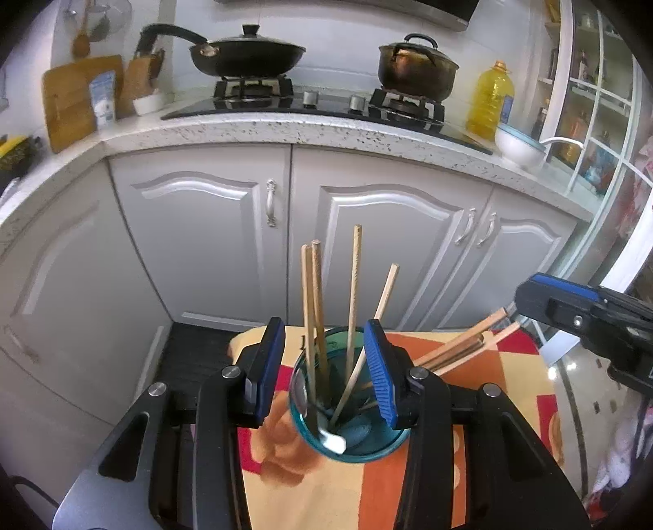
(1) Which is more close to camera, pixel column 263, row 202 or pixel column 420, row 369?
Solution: pixel column 420, row 369
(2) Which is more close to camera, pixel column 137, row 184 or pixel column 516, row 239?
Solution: pixel column 137, row 184
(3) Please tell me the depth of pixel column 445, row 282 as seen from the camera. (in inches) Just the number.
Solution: 26.2
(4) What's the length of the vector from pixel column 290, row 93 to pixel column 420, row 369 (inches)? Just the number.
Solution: 28.9
